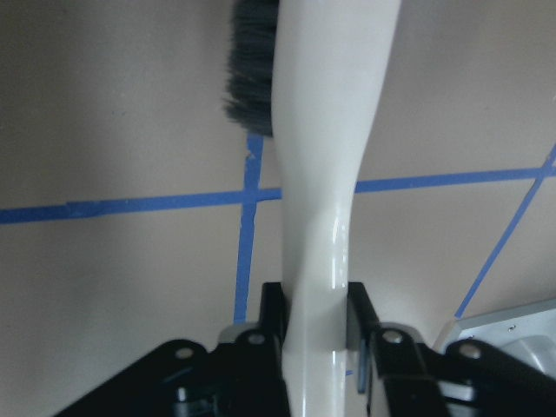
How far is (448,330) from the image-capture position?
442 mm

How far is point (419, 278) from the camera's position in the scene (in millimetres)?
365

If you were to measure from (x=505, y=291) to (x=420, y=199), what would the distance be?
208mm

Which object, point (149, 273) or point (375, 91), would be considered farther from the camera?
point (149, 273)

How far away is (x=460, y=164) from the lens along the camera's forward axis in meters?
0.292

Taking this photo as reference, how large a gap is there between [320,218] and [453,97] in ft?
0.546

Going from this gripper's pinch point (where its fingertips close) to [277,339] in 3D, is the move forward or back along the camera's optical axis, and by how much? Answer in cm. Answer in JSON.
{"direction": "back", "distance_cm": 4.2}

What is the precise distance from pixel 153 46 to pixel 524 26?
0.208 metres

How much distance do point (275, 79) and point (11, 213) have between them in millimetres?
165

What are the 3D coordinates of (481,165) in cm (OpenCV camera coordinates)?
(14.5, -3.1, 29.9)

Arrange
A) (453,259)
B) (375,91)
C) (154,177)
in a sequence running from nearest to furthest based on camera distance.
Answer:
(375,91), (154,177), (453,259)

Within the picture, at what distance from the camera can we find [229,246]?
0.894 ft

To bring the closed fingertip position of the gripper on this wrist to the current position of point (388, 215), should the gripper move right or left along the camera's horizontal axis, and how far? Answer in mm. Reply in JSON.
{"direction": "right", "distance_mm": 65}

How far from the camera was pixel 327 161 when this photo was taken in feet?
0.430

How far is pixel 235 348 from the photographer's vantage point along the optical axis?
10.6 centimetres

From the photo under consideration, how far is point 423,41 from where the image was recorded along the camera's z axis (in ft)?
0.730

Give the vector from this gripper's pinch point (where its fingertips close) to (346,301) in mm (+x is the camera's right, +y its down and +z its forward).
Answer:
(10, -6, -16)

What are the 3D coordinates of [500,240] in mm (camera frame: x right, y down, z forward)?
(196, 30, 368)

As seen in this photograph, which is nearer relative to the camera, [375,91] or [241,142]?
[375,91]

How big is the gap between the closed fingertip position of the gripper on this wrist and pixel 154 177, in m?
0.119

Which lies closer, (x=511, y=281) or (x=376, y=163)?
(x=376, y=163)

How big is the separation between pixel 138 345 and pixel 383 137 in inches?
9.18

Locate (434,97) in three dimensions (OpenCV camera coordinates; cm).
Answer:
(9.2, -6.7, 24.8)

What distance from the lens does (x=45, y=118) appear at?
0.617 ft

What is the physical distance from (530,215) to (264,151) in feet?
0.862

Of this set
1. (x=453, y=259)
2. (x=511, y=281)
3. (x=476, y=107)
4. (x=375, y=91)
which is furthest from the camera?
(x=511, y=281)

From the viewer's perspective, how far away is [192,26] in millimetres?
183
